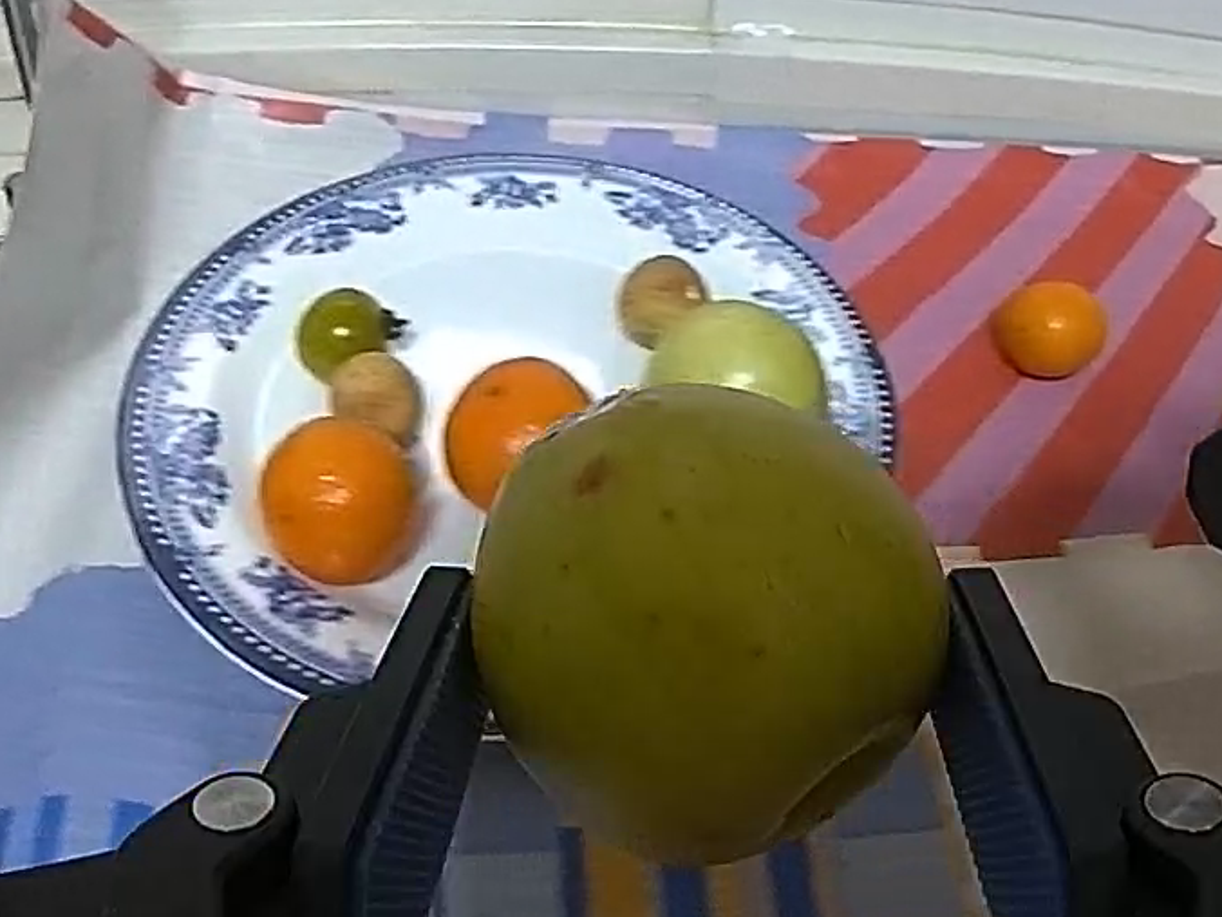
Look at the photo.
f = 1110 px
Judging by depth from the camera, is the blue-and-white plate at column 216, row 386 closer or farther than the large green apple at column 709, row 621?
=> Farther
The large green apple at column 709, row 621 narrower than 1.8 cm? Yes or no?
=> No
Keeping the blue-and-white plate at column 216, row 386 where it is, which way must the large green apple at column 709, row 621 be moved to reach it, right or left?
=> Left
